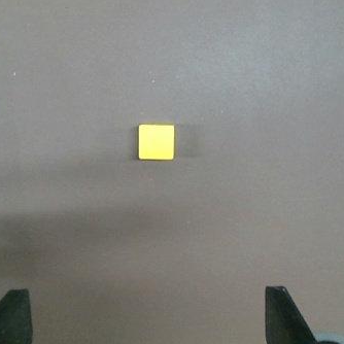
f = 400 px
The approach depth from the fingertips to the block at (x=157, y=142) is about 40 cm.
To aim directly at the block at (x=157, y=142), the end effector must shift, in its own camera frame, up.
